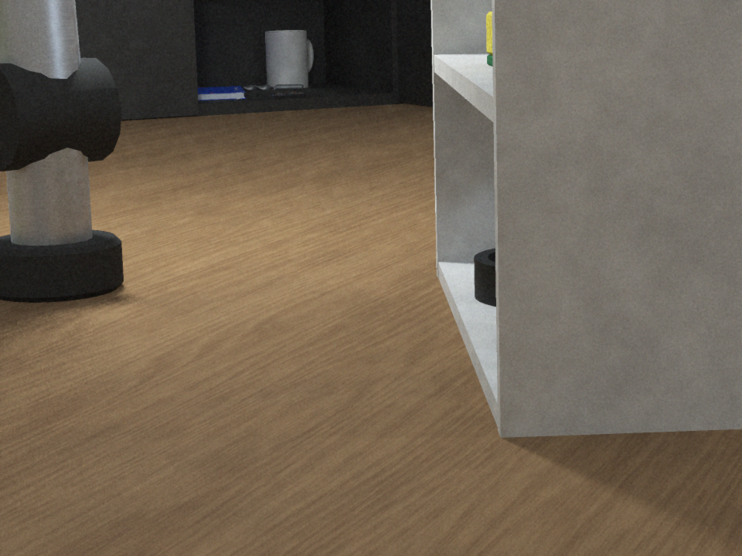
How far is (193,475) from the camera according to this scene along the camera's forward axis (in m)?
0.693

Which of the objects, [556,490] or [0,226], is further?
[0,226]

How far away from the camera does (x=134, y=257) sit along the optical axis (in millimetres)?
1234

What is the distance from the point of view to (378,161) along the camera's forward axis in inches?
71.02

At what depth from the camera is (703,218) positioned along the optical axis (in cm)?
72.0

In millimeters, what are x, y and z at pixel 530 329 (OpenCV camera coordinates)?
(70, 23, 727)

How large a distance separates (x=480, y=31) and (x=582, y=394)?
41.5cm

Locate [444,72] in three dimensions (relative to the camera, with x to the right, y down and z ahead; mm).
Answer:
(45, -124, 1000)

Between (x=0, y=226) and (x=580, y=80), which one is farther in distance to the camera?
(x=0, y=226)

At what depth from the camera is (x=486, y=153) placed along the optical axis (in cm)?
110.2

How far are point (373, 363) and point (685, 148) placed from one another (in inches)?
9.35

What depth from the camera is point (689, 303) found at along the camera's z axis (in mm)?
727

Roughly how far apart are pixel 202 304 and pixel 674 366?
0.401 metres

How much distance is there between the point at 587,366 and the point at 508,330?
0.039m

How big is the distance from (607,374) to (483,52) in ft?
1.339

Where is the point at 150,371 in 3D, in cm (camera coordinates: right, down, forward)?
(-11.7, 5.0, 87.6)

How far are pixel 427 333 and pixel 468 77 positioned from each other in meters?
0.166

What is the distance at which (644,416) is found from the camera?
2.413 feet

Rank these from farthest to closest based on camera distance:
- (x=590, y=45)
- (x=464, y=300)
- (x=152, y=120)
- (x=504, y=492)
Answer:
(x=152, y=120), (x=464, y=300), (x=590, y=45), (x=504, y=492)

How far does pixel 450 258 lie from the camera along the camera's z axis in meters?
1.115

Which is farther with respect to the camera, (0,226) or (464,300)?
(0,226)

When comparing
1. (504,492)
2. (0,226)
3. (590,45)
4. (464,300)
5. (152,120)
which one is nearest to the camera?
(504,492)

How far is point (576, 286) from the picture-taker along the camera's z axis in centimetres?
72.4
